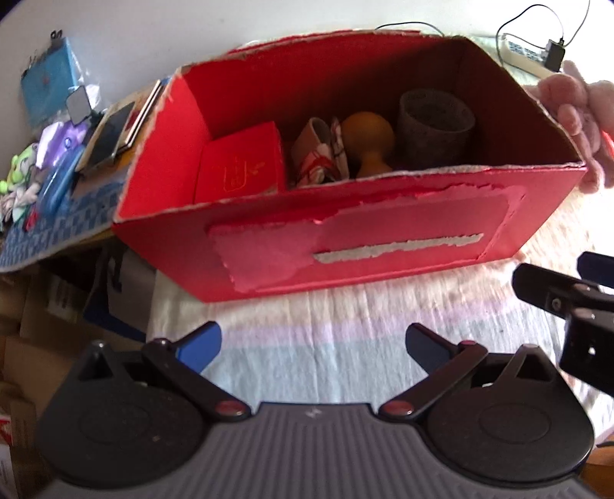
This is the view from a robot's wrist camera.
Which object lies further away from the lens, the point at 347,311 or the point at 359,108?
The point at 359,108.
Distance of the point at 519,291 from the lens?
4.2 inches.
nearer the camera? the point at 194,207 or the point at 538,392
The point at 538,392.
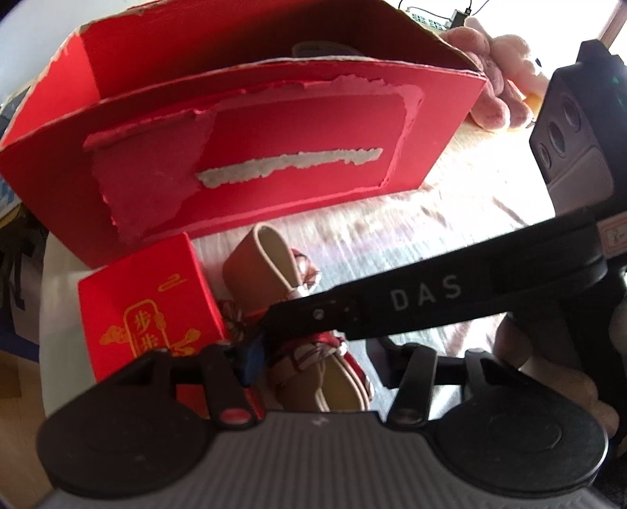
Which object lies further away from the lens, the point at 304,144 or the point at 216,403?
The point at 304,144.
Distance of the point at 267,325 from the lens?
5.1 inches.
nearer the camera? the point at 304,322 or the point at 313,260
The point at 304,322.
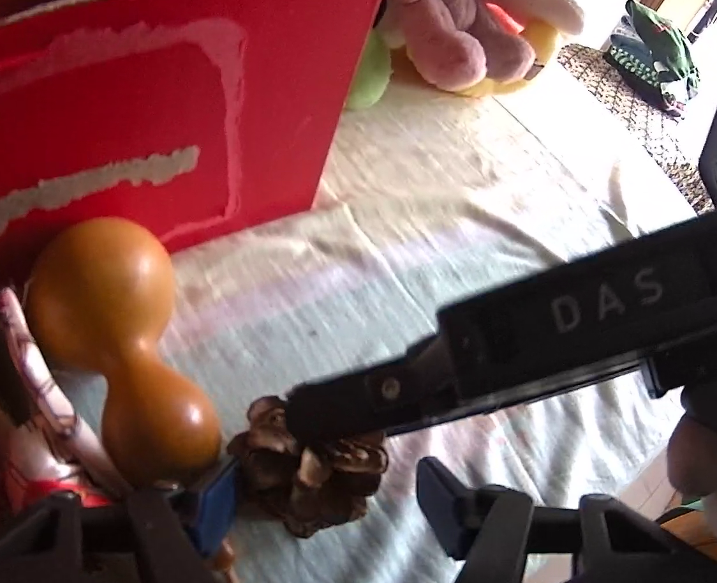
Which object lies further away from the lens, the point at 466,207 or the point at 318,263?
The point at 466,207.
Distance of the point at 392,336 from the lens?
8.5 inches.
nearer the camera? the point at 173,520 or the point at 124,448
The point at 173,520.
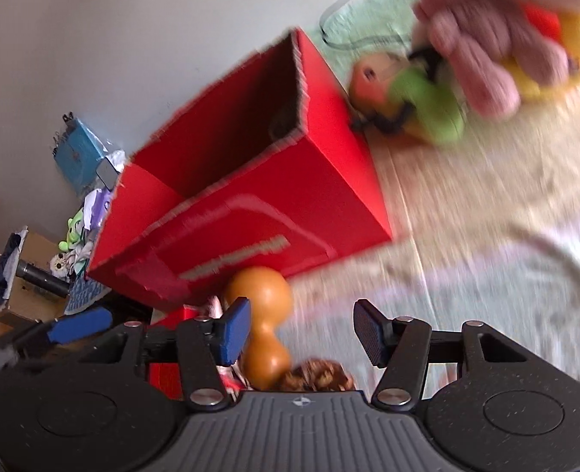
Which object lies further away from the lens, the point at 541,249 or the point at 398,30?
The point at 398,30.
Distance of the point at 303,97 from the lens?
7.2 inches.
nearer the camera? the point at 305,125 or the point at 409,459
The point at 409,459.
